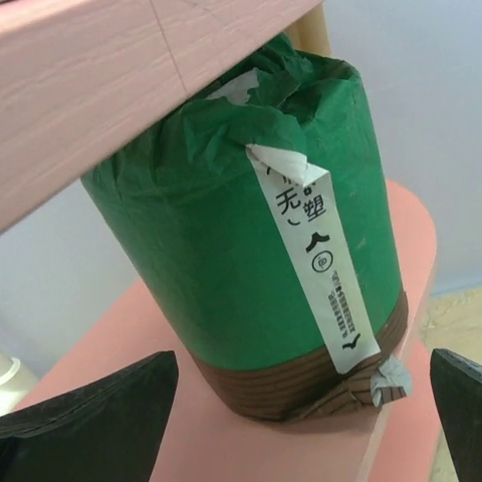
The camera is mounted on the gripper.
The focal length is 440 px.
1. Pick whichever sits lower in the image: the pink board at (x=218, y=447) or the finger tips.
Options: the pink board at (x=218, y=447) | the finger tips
the pink board at (x=218, y=447)
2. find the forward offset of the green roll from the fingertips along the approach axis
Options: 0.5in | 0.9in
0.5in
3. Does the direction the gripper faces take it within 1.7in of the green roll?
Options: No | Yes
No
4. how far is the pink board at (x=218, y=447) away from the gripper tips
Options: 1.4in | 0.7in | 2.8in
2.8in
